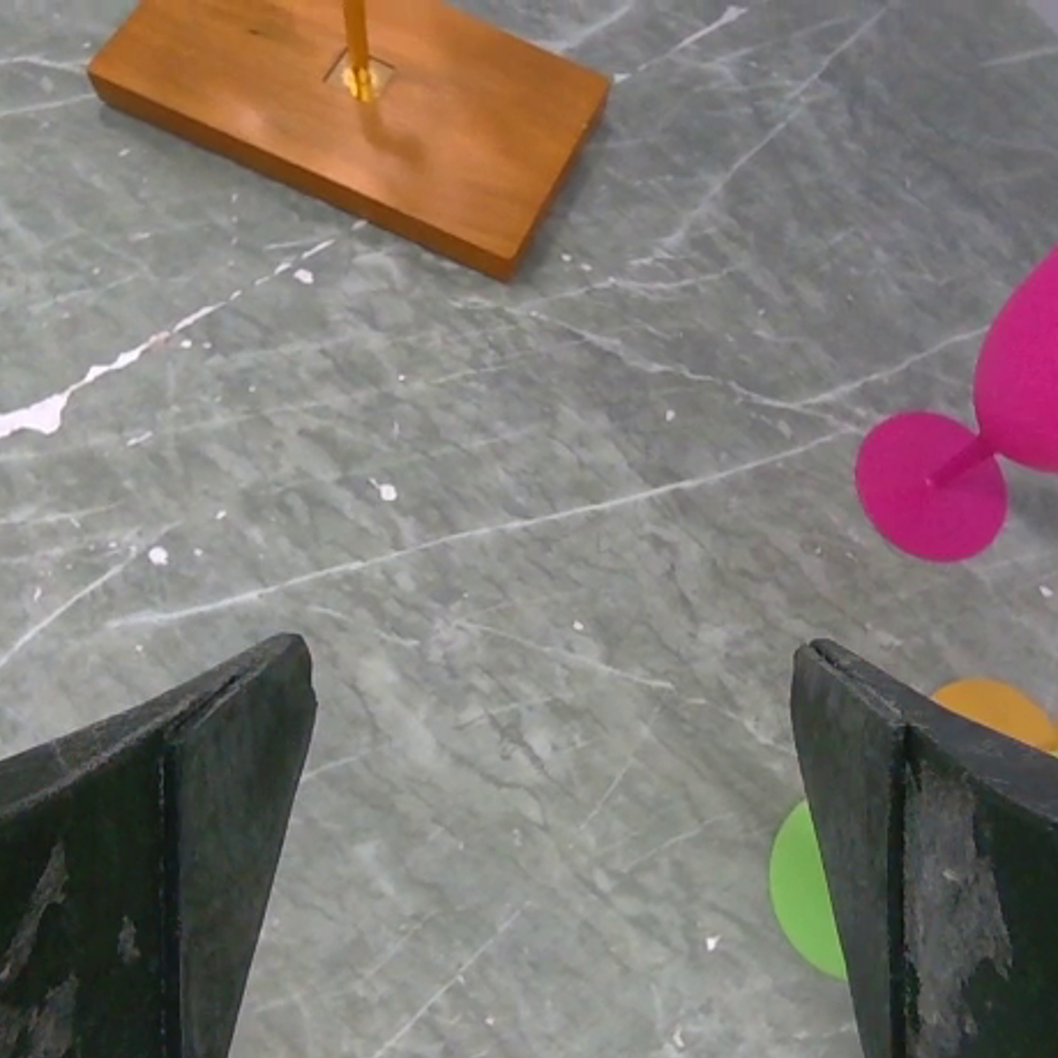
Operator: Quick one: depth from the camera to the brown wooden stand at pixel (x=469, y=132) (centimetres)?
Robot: 42.3
